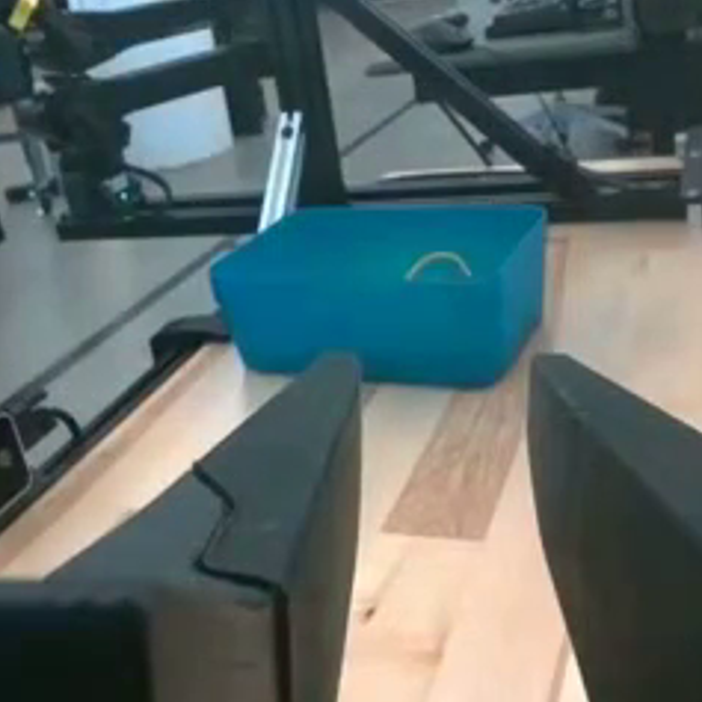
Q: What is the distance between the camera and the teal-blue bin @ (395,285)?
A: 0.519 m.
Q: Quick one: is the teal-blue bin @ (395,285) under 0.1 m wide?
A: No.
